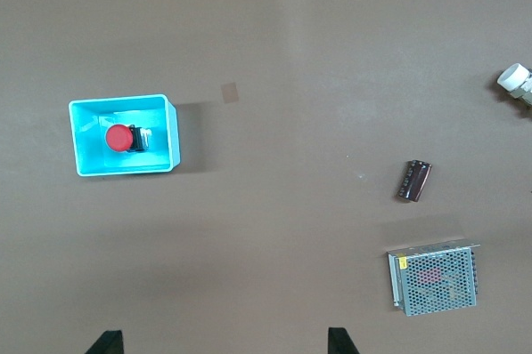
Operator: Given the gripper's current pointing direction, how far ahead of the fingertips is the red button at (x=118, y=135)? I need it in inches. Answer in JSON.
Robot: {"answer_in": 13.1}
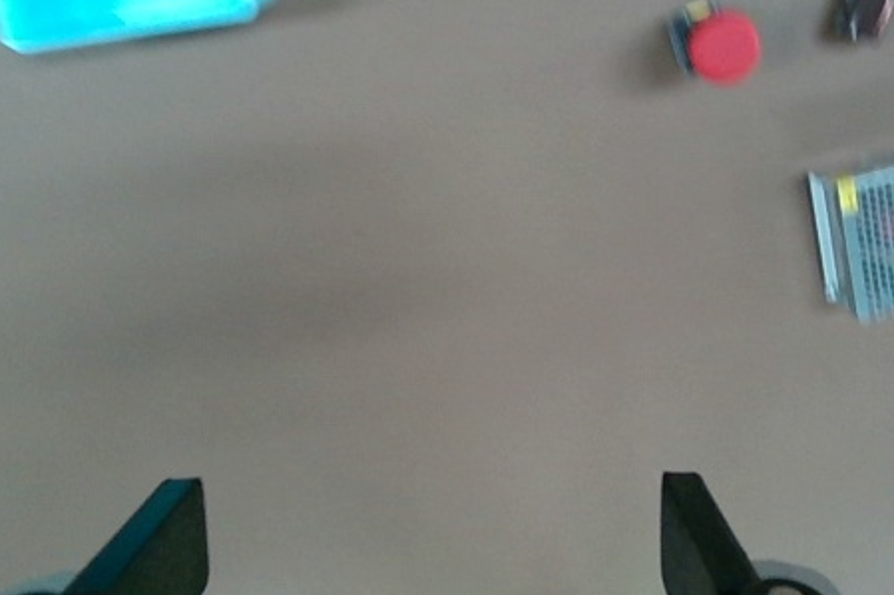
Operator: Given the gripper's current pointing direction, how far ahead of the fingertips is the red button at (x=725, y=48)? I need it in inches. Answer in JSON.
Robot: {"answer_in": 10.8}
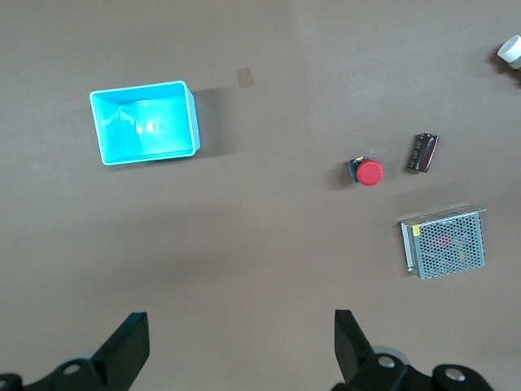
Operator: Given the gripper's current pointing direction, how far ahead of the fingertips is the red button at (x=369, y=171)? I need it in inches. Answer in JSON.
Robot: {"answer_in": 12.3}
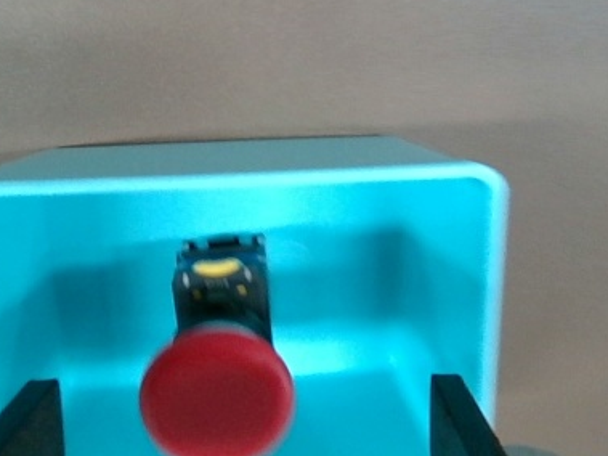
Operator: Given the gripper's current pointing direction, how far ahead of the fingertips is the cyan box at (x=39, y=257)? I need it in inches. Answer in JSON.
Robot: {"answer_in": 2.0}
